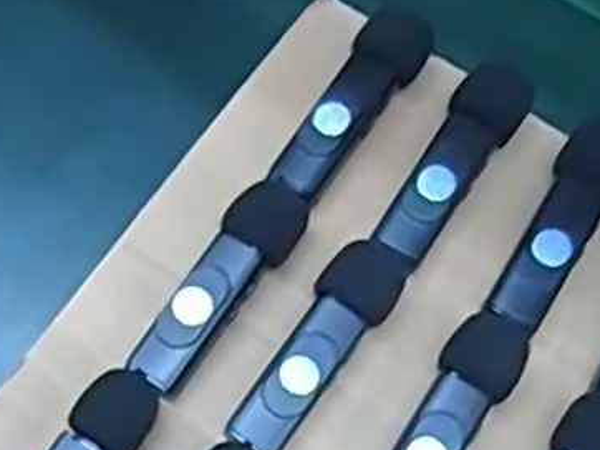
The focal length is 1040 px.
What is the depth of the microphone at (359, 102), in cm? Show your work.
Edge pixels: (414, 13), (297, 194)
Actual size across the line of sight ≈ 6.0 cm
Apparent size = √((414 − 297)² + (194 − 13)²) = 216 px
Depth = focal length × actual size / apparent size = 1040 × 6.0 / 216 = 28.9 cm
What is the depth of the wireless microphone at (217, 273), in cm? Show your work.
Edge pixels: (290, 189), (147, 381)
Actual size across the line of sight ≈ 6.2 cm
Apparent size = √((290 − 147)² + (381 − 189)²) = 239 px
Depth = focal length × actual size / apparent size = 1040 × 6.2 / 239 = 27.0 cm
